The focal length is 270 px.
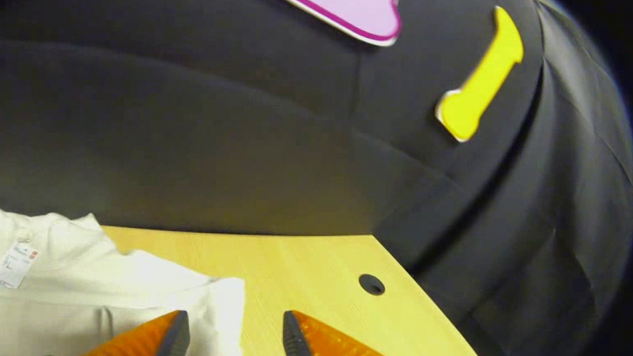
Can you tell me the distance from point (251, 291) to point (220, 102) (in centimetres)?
23.9

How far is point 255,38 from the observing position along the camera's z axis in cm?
16.6

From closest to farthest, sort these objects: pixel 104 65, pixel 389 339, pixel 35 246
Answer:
1. pixel 104 65
2. pixel 35 246
3. pixel 389 339

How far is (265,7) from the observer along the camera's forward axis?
150mm

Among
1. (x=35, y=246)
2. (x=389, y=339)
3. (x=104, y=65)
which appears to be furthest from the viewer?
(x=389, y=339)

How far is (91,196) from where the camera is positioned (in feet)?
0.637

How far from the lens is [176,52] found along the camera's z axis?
145 mm

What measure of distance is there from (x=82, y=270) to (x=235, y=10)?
0.301 metres

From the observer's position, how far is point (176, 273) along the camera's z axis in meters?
0.240

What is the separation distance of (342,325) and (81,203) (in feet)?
1.174

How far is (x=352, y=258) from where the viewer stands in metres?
0.452

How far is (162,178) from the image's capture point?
0.224 metres

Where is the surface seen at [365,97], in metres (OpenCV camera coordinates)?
(0.053, -0.090, 0.254)

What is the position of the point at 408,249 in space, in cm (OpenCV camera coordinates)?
(25.5, 20.4, 65.0)

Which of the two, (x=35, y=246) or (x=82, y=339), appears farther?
(x=35, y=246)

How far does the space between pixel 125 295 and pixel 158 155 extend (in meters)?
0.160

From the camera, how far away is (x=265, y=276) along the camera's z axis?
1.031 feet

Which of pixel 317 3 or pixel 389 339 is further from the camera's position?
pixel 389 339

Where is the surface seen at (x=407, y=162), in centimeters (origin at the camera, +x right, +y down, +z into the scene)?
(13.6, -2.8, 37.7)

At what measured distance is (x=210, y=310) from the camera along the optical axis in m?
0.211

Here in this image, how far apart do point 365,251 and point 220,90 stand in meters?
0.425

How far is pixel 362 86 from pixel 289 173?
0.443ft

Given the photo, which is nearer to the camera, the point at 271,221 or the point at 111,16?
the point at 111,16
